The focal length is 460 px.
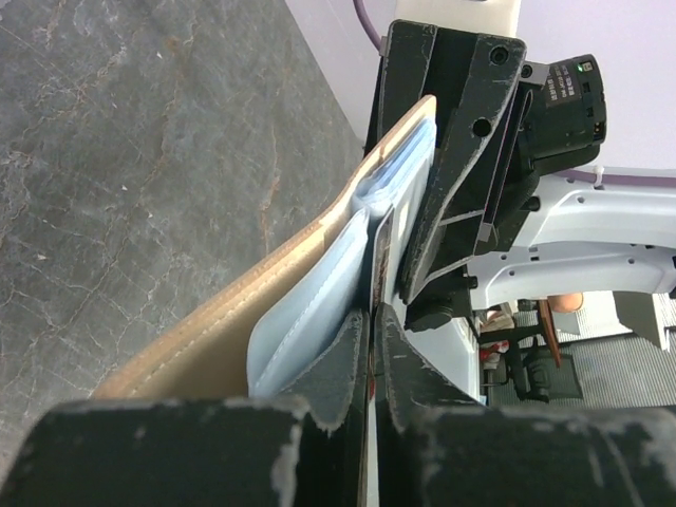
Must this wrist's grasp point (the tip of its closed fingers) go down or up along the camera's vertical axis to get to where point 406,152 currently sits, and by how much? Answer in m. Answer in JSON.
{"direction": "up", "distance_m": 0.051}

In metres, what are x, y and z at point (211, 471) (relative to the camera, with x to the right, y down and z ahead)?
(-0.008, 0.015, 0.031)

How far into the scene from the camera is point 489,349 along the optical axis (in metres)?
3.816

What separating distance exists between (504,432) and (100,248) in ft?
0.962

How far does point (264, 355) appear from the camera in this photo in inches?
4.04

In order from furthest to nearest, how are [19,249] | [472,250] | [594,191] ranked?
[594,191] > [19,249] > [472,250]

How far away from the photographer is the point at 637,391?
3793 millimetres

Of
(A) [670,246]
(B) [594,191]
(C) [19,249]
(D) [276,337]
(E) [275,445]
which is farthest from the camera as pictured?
(A) [670,246]

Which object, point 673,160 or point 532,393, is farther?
point 532,393

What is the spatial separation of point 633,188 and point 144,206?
36.2 cm

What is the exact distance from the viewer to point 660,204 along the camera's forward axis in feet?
1.094

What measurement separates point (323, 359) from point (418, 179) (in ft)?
0.279

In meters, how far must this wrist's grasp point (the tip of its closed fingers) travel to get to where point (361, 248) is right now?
0.030

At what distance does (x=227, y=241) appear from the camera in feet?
1.254

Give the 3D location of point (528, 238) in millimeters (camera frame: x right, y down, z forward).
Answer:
(155, -13, 359)

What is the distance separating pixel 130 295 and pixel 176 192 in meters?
0.089

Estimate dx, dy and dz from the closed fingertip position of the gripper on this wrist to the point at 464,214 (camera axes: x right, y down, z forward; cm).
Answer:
(4.8, -3.7, 6.2)

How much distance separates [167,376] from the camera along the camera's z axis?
3.38 inches

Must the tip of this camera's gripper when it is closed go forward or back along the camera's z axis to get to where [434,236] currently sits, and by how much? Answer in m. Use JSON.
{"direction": "forward", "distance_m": 0.029}

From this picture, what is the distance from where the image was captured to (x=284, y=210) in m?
0.467

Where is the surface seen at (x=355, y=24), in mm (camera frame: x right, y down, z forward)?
(24, -305, 606)

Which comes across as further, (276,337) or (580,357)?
(580,357)

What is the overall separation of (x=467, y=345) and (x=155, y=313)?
784 mm

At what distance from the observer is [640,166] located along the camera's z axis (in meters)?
0.659

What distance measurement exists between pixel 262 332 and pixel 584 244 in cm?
40.3

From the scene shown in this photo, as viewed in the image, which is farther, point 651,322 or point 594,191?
point 651,322

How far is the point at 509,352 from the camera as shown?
377.2cm
